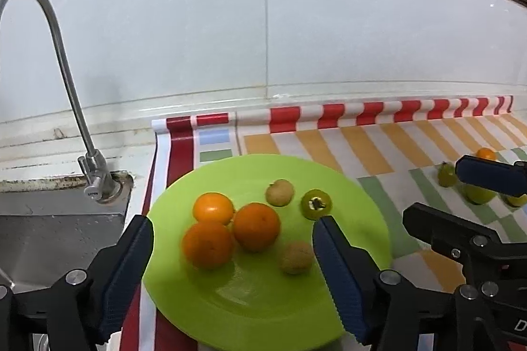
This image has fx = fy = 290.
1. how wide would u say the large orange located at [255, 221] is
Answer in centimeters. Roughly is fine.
4 cm.
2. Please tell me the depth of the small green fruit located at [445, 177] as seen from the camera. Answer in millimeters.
284 mm.
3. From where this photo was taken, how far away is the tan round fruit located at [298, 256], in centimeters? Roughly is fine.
21 cm.
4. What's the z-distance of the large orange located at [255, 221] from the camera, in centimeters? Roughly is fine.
23 cm.
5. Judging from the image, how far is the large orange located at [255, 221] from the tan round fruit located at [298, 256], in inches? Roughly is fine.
2 in.
